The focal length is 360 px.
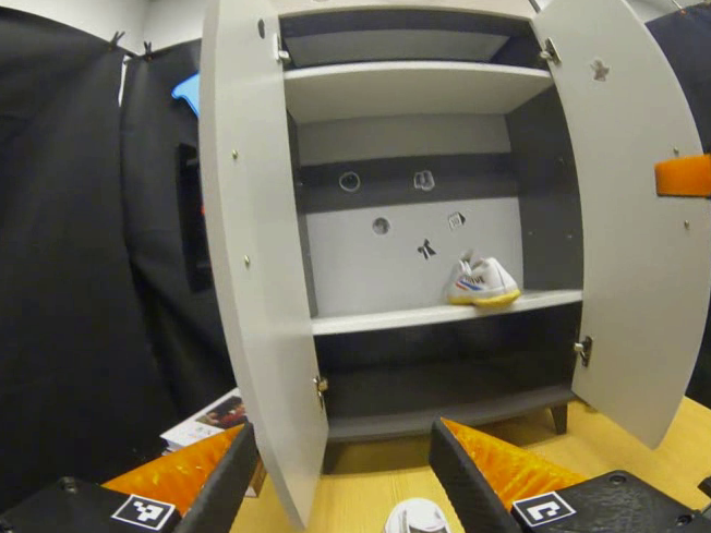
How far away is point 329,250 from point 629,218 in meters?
0.561

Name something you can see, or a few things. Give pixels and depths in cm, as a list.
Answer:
- shoe cabinet (408, 87): 53.1 cm

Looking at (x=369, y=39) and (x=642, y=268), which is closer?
(x=642, y=268)

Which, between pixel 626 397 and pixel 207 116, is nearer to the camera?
pixel 207 116

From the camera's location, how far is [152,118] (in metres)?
0.834

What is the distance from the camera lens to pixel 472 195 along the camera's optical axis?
723mm

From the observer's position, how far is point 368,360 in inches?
27.84

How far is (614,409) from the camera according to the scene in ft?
1.191

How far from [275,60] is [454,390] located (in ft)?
2.141

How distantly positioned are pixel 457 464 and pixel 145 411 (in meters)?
0.972

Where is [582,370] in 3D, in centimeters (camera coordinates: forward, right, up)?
(45.4, 36.9, -18.6)

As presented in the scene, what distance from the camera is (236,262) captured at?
241mm

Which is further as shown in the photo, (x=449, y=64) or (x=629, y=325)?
(x=449, y=64)

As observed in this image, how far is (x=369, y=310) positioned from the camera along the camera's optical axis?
2.434 feet

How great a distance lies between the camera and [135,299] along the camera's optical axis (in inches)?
32.48

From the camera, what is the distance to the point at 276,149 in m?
0.386

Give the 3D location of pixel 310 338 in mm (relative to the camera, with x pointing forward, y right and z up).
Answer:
(457, -61, -110)

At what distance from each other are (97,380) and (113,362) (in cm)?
7.9
